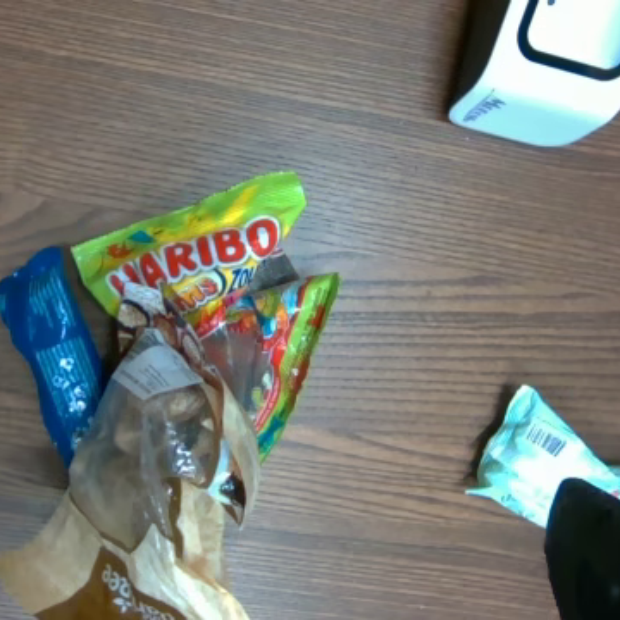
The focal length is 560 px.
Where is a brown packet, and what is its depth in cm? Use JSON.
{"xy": [123, 560], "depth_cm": 27.1}
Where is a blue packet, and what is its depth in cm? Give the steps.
Position in the image: (30, 295)
Edge pixels: (31, 368), (91, 342)
Apparent size = √((91 − 31)² + (368 − 342)²) = 65 px
True size ≈ 3.6 cm
Distance from the camera = focal length × true size ÷ apparent size = 560 × 3.6 ÷ 65 = 31.0 cm
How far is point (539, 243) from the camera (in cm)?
38.7
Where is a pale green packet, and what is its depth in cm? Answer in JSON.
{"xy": [539, 455], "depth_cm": 36.4}
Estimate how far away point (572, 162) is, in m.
0.387
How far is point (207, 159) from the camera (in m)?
0.359
